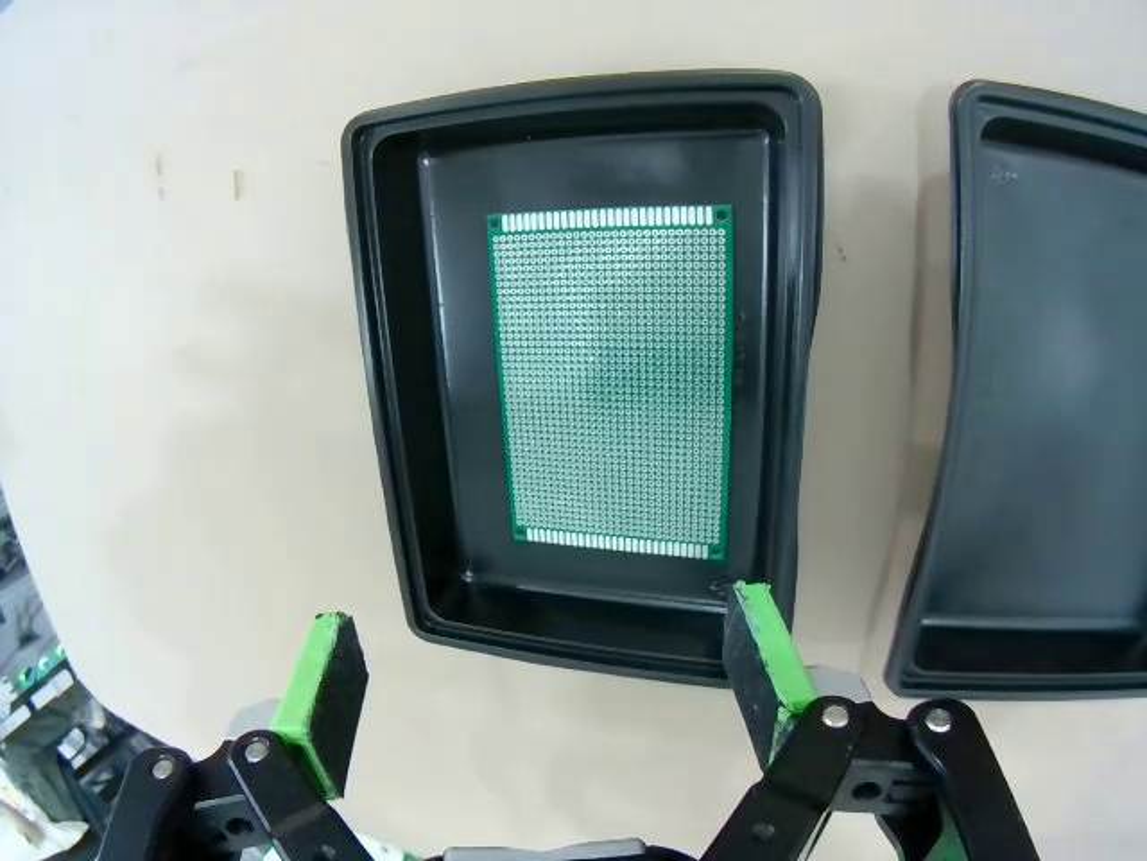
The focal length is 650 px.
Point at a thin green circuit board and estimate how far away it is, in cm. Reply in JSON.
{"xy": [612, 296], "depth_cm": 20.1}
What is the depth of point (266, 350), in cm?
25.1
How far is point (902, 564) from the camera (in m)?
0.203
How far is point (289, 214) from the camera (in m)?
0.226
